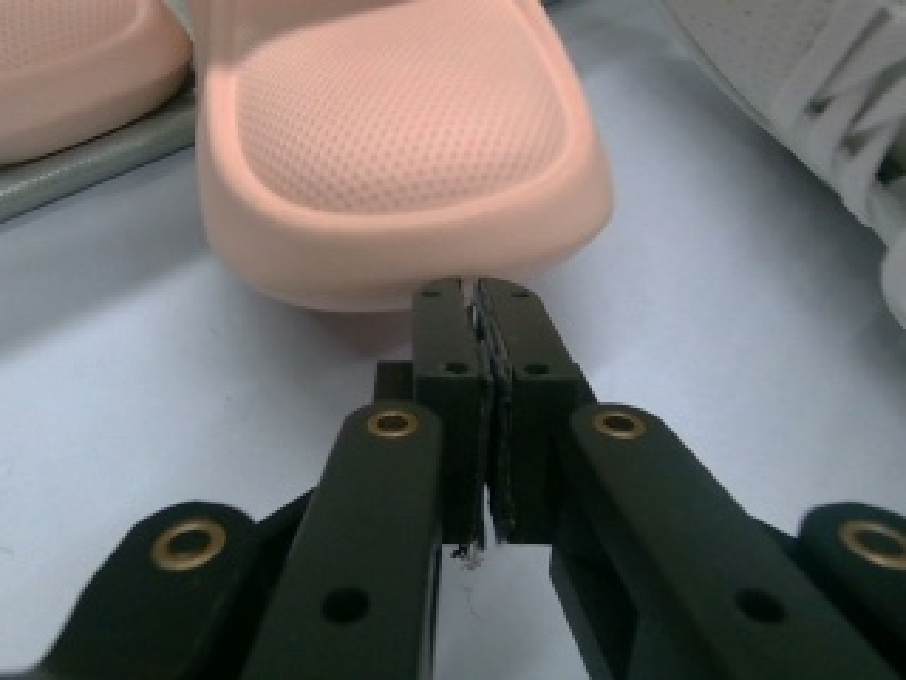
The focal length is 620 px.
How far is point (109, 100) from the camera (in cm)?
16.4
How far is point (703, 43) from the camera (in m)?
0.179
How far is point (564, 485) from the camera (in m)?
0.078
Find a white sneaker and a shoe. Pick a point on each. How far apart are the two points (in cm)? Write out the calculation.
White sneaker: pixel (881, 83), depth: about 12.8 cm
Shoe: pixel (403, 168), depth: about 11.1 cm
Offset across the image: about 10.2 cm
Depth offset = 12.8 - 11.1 = 1.7 cm
Distance = sqrt(offset across the image^2 + depth offset^2) = sqrt(10.2^2 + 1.7^2) = 10.3 cm
